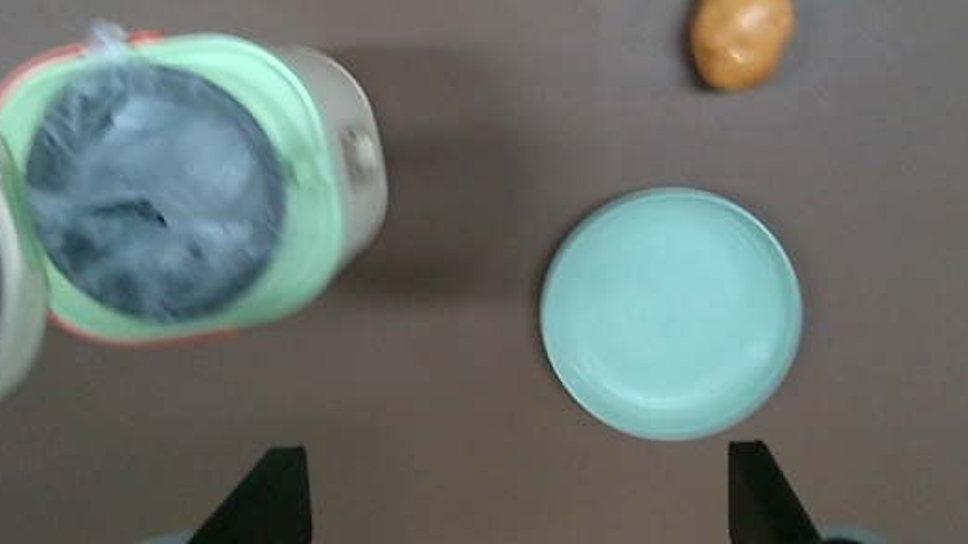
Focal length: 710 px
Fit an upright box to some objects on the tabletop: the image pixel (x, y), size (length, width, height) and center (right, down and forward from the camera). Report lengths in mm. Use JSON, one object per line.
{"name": "light turquoise plate", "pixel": [672, 312], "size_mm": [200, 195, 19], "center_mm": [147, 34, 557]}

